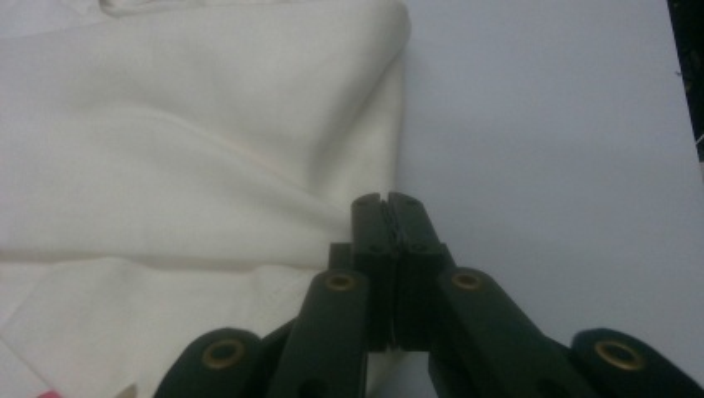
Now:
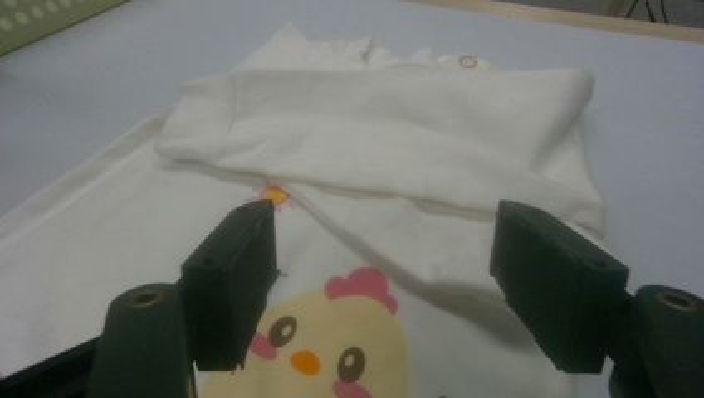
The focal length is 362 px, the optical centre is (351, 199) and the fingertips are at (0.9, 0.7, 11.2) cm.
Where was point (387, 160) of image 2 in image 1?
[106, 188]
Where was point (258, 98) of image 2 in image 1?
out of view
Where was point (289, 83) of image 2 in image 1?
out of view
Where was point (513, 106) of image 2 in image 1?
[285, 74]
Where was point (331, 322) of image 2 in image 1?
out of view
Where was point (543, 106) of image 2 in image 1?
[330, 67]
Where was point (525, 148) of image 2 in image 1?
[301, 146]
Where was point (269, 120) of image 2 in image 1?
out of view
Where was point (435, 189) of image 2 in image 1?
[166, 238]
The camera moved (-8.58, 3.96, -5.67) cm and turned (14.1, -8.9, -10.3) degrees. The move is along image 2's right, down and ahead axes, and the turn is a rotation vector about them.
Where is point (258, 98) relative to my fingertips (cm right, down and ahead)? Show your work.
Match in image 1: out of view, so can't triangulate
Estimated depth ≈ 23.7 cm
Right of the camera = (x - centre x) * depth / focal length = (258 - 351) * 23.7 / 362 = -6.1 cm
Down from the camera = (y - centre y) * depth / focal length = (98 - 199) * 23.7 / 362 = -6.6 cm
Offset = (right, down, depth) - fingertips = (-6.1, -6.6, 23.7) - (0.9, 0.7, 11.2) = (-7.0, -7.3, 12.5) cm
Is that point where the fingertips would close? no
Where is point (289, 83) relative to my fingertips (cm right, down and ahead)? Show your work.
Match in image 1: out of view, so can't triangulate
Estimated depth ≈ 24.1 cm
Right of the camera = (x - centre x) * depth / focal length = (289 - 351) * 24.1 / 362 = -4.1 cm
Down from the camera = (y - centre y) * depth / focal length = (83 - 199) * 24.1 / 362 = -7.7 cm
Offset = (right, down, depth) - fingertips = (-4.1, -7.7, 24.1) - (0.9, 0.7, 11.2) = (-5.0, -8.4, 12.9) cm
Is that point where the fingertips would close? no
